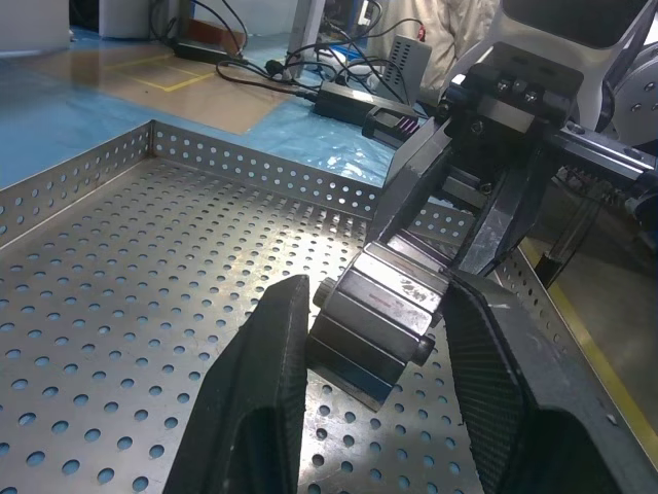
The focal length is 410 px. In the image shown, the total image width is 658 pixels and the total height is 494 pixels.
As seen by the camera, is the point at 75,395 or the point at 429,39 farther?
the point at 429,39

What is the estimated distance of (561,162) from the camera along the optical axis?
0.476 feet

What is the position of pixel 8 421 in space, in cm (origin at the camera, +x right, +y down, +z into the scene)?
(-13.6, 7.2, 16.9)

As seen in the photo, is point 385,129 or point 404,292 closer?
point 404,292

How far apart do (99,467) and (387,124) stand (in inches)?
7.41

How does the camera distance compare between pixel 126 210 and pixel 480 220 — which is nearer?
pixel 480 220

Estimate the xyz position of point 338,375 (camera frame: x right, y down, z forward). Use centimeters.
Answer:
(0.2, 2.7, 8.9)

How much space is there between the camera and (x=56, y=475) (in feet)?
0.514

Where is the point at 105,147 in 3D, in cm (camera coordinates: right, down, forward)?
(-19.2, -8.8, 34.1)

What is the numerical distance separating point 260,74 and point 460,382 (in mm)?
917

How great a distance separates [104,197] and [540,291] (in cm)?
37.2

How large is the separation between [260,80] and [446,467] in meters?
0.829

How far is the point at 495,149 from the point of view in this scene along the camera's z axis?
15.2cm

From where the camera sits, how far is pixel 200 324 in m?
0.244

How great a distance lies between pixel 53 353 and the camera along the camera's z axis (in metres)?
0.201

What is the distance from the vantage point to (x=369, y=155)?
2.064 ft

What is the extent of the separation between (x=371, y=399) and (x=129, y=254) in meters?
0.247

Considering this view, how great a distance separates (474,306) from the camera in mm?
93

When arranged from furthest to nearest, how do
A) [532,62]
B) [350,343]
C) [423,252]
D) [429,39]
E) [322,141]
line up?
[429,39] → [322,141] → [532,62] → [423,252] → [350,343]

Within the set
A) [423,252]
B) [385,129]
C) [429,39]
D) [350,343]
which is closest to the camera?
[350,343]

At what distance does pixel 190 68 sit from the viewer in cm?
80.7

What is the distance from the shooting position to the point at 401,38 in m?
1.015

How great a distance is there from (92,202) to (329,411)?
25.3 cm
